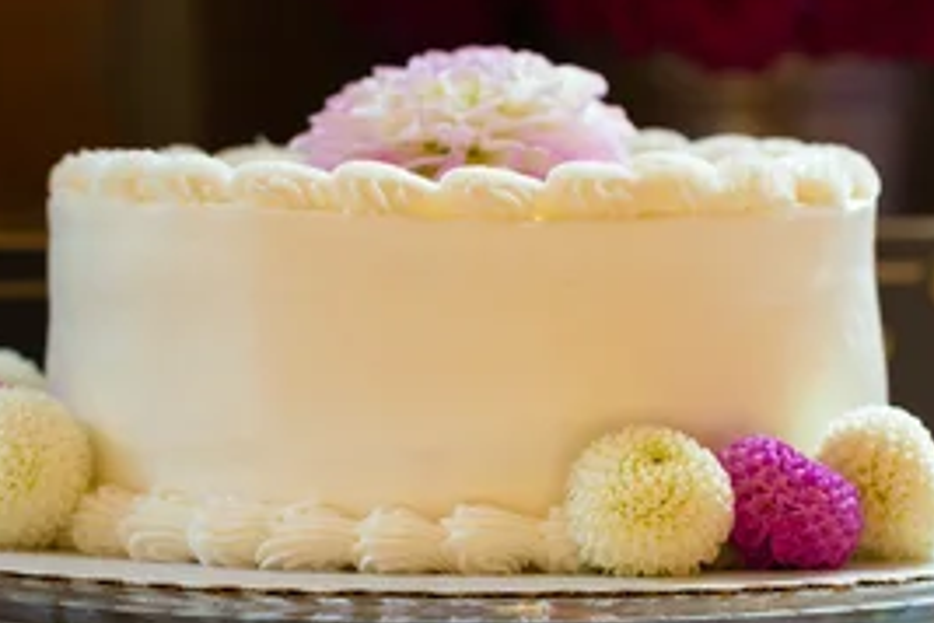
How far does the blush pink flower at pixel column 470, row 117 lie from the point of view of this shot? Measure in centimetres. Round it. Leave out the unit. 129
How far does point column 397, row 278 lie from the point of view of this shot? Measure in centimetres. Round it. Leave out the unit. 125
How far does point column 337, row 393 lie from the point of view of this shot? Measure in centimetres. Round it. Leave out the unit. 126
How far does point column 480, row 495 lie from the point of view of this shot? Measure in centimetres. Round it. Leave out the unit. 125
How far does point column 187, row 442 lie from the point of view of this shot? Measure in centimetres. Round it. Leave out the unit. 128
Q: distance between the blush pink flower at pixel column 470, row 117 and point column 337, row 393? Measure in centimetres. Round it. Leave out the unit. 8
